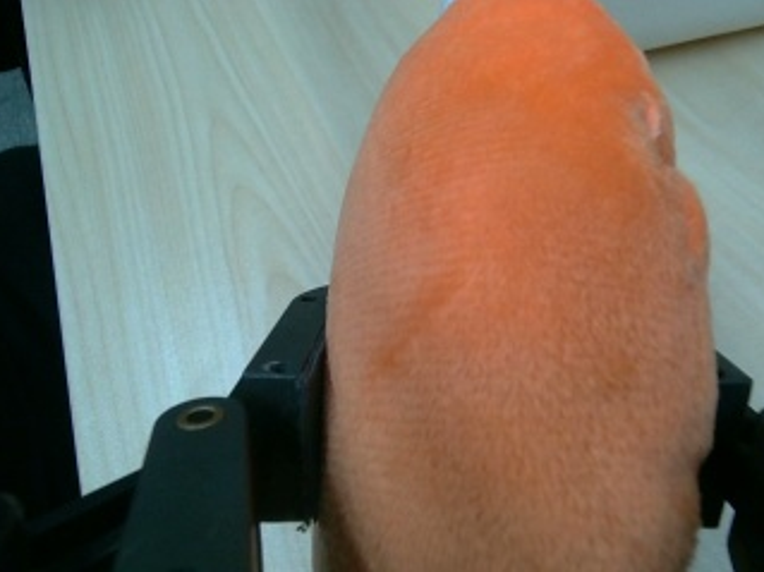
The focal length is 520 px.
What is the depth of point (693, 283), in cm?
6.6
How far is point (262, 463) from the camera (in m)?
0.073
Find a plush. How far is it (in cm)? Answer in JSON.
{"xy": [523, 355], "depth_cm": 6.1}
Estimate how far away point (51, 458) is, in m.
0.237
